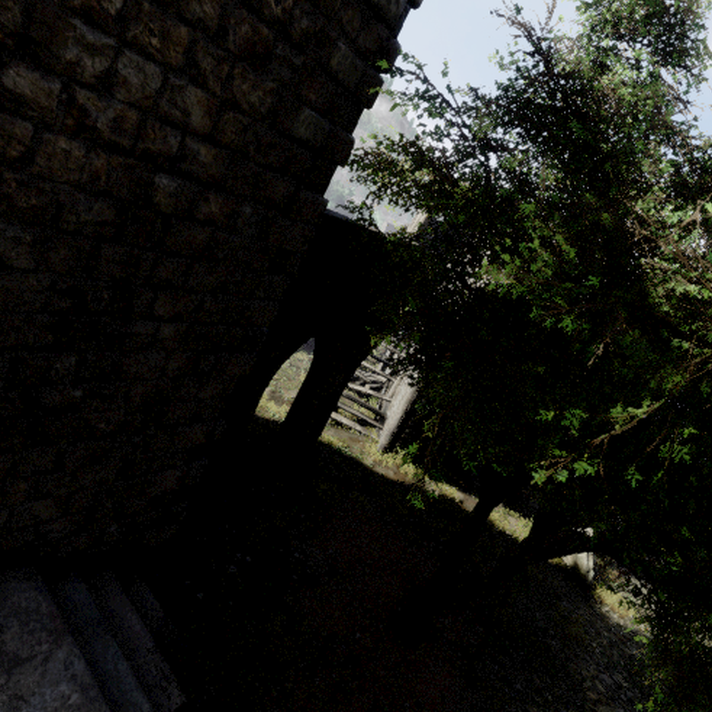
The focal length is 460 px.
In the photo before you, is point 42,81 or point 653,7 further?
point 653,7

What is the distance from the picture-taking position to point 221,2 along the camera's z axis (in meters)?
4.07

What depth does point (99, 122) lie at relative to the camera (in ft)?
13.2

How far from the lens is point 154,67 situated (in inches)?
159

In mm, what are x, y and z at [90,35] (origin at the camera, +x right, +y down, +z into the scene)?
(-1995, -2456, 3629)

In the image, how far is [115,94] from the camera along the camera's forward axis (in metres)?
3.97

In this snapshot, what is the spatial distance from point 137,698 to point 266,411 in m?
10.4

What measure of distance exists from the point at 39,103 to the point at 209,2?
164cm

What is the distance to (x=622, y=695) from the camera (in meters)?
10.0

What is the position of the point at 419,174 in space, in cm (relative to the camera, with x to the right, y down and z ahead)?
(123, -341, 842)

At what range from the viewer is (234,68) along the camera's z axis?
447 cm

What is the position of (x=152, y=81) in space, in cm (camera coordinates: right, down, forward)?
(-173, -239, 409)

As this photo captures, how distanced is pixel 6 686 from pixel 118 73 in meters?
5.96

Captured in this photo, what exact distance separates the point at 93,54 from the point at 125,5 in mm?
453

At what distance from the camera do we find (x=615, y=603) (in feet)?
42.4

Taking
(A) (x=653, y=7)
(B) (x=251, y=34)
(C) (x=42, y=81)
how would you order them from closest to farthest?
(C) (x=42, y=81) → (B) (x=251, y=34) → (A) (x=653, y=7)

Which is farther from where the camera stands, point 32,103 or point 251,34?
point 251,34

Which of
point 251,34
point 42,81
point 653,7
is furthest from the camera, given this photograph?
point 653,7

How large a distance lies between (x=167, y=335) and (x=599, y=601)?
14.0 metres

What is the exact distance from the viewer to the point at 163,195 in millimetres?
4651

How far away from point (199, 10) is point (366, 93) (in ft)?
7.28

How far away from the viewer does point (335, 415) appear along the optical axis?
17.0m
